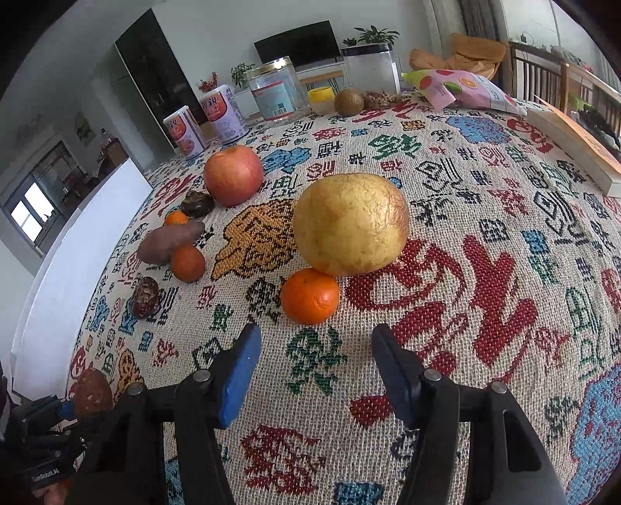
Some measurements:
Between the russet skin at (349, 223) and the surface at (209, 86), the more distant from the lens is the surface at (209, 86).
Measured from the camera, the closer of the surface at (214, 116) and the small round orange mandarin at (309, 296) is the small round orange mandarin at (309, 296).
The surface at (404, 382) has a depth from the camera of 7.1 cm.
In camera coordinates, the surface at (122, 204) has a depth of 34.2 cm.
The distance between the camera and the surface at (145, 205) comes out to 38.2 cm.
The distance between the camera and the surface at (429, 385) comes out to 6.8 cm.
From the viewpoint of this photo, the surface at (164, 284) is 20.9 cm away.
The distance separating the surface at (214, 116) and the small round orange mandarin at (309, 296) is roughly 42.5 cm.
